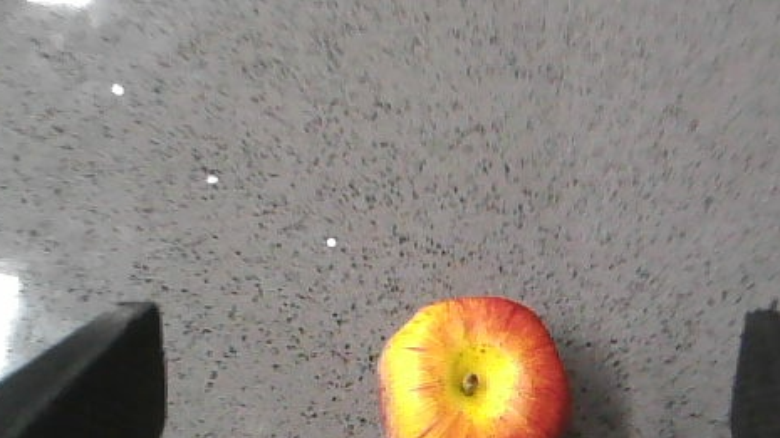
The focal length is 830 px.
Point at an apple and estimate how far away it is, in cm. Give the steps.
Pixel: (477, 395)
Endpoints: (380, 404), (567, 385)
Size in the image = √((567 − 380)² + (404 − 385)²) = 188 px
Physical size ≈ 6.6 cm
Depth = focal length × physical size / size in the image = 830 × 6.6 / 188 = 29.1 cm
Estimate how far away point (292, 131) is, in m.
0.397
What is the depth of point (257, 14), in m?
0.426
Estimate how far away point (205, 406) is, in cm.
33.8
